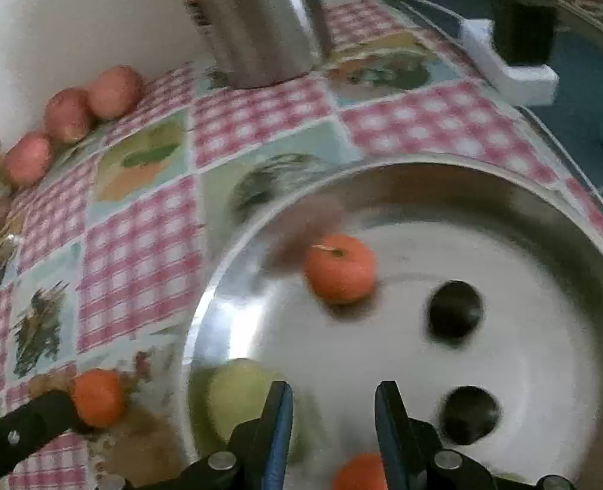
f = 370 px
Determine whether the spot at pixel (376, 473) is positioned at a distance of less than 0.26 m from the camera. yep
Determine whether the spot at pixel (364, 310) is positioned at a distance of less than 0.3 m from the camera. yep
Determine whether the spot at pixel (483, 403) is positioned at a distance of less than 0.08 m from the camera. nope
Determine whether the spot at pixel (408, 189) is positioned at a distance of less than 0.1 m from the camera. nope
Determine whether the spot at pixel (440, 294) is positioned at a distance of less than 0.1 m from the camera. nope
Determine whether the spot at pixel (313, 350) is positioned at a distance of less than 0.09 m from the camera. nope
